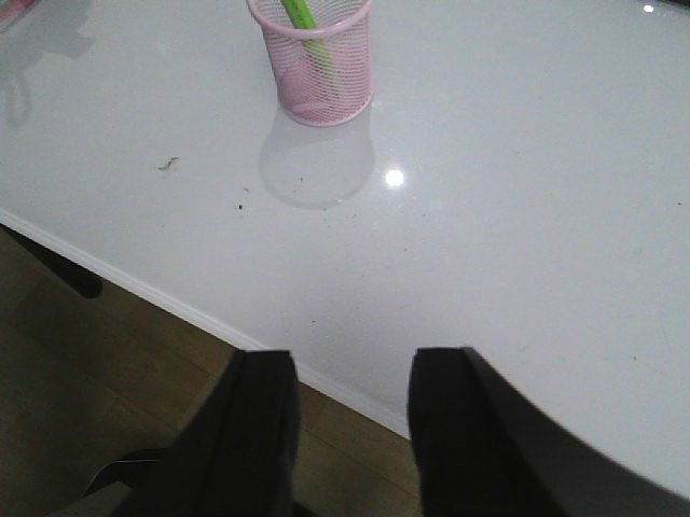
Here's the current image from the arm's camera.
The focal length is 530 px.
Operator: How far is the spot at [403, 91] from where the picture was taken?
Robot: Around 17.6 in.
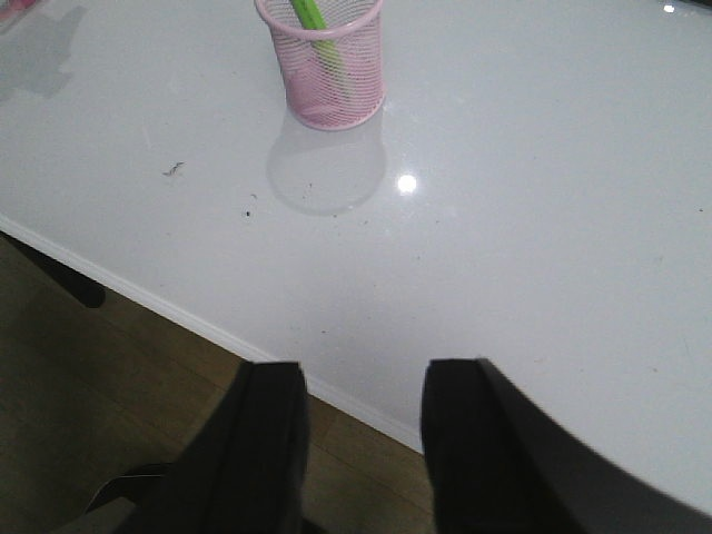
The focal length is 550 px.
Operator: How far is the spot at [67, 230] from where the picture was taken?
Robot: Around 16.2 in.
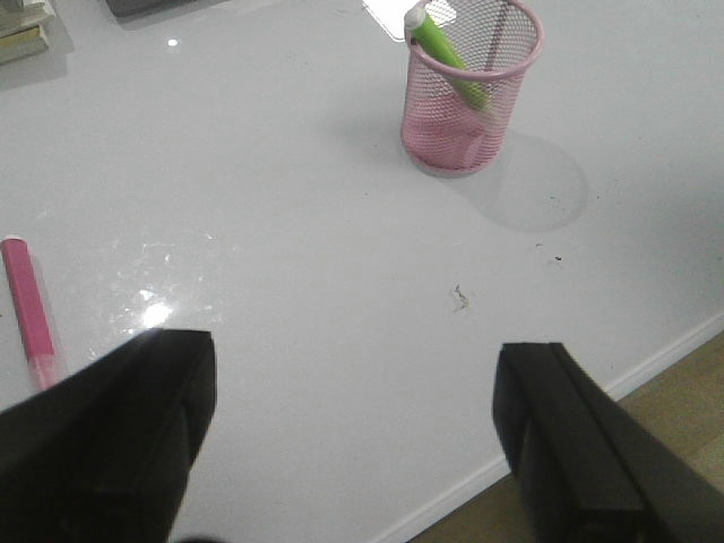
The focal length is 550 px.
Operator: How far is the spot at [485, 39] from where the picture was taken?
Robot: Around 15.6 in.
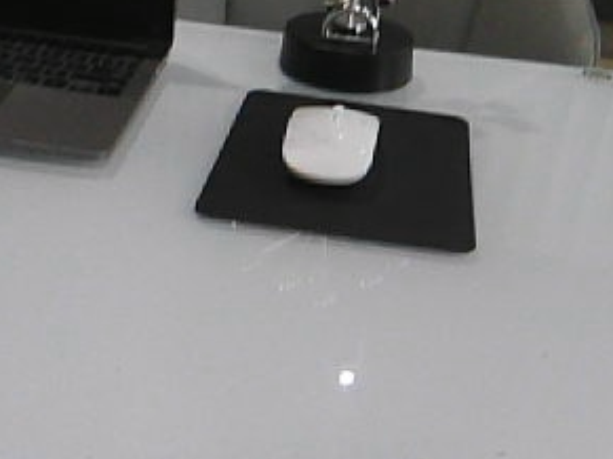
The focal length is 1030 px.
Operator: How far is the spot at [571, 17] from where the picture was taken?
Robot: Around 36.5 in.
